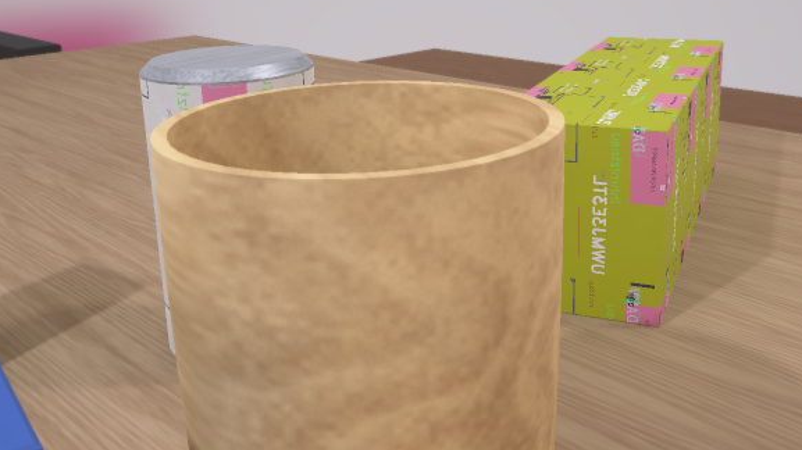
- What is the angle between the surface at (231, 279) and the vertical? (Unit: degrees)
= 0
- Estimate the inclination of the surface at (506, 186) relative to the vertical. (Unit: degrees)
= 0
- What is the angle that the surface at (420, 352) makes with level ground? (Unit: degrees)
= 89
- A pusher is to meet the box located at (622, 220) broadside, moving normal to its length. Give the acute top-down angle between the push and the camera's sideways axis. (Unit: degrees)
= 25
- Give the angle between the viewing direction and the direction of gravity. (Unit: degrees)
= 70
